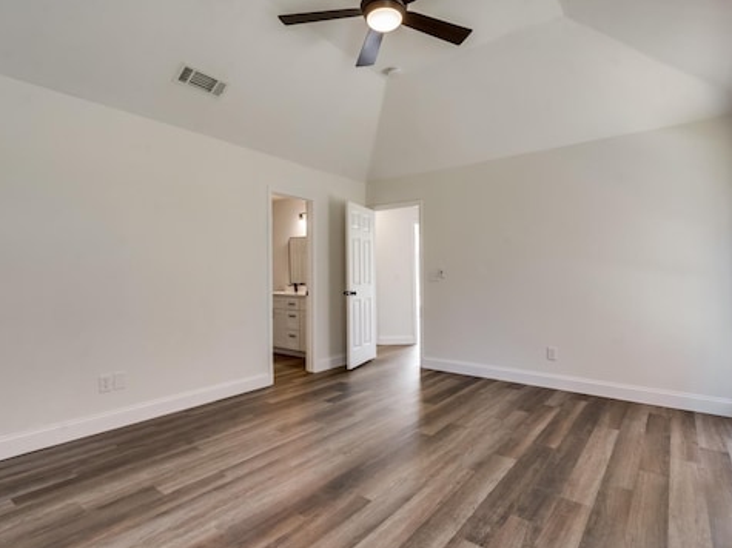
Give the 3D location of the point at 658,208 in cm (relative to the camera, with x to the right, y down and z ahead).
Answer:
(258, -58, 340)

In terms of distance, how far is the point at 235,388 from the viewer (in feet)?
12.7

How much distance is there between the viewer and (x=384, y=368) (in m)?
4.95

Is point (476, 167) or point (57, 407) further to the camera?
point (476, 167)

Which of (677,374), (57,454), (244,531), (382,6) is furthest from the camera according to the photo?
(677,374)

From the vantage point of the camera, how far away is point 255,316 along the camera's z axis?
4070 millimetres

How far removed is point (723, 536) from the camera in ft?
5.57

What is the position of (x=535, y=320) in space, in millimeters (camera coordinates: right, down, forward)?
(1781, 493, 4063)

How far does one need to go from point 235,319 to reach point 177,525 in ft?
7.25

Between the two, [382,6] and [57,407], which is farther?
[57,407]

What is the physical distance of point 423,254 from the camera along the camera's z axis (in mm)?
4888

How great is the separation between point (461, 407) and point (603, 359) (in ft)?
4.87

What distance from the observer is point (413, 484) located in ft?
7.15

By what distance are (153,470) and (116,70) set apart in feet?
8.90

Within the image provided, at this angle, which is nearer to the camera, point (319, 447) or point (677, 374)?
point (319, 447)

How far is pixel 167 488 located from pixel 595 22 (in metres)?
4.05

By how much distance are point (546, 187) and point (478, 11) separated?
1.85 meters

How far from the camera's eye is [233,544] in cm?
171

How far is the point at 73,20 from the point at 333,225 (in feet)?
9.88

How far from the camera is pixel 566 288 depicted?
388 cm

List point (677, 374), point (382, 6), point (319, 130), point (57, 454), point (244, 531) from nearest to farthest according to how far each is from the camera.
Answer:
1. point (244, 531)
2. point (382, 6)
3. point (57, 454)
4. point (677, 374)
5. point (319, 130)

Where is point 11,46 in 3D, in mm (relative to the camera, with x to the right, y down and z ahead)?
(-2169, -1393, 2494)

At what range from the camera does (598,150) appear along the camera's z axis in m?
3.70
